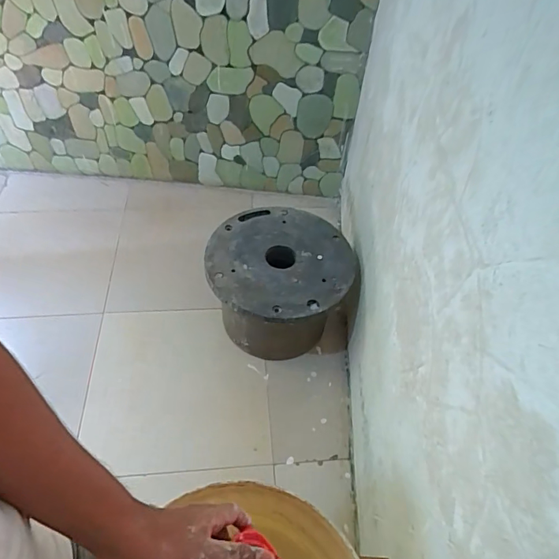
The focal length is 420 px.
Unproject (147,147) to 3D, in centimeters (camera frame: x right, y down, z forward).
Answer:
(-62.6, -62.6, 201.3)

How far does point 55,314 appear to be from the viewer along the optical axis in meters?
1.616

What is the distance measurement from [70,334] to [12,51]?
1142mm

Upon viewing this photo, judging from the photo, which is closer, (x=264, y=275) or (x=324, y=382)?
(x=264, y=275)

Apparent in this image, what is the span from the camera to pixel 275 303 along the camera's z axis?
1308mm

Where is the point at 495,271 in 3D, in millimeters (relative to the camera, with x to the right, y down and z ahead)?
(289, -11, 566)

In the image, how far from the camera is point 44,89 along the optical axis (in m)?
1.786

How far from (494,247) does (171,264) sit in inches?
59.26

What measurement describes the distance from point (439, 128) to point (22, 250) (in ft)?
5.718

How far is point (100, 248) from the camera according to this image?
186.7cm

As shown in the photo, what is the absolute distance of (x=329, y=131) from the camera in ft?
6.364

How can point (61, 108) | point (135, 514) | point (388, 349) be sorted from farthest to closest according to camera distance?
point (61, 108)
point (388, 349)
point (135, 514)

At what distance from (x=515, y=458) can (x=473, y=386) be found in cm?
12.5

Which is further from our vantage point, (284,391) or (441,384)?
(284,391)

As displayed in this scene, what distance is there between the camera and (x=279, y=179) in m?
2.140

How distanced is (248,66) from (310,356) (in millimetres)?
1202

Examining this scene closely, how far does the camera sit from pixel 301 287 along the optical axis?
1.346m

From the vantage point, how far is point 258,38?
166.6cm

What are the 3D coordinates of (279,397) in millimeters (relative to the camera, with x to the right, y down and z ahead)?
(1, 408, 1473)

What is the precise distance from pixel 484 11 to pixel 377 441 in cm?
93.5

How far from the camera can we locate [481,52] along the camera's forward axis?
691 millimetres

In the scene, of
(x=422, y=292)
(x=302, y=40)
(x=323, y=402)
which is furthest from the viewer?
(x=302, y=40)
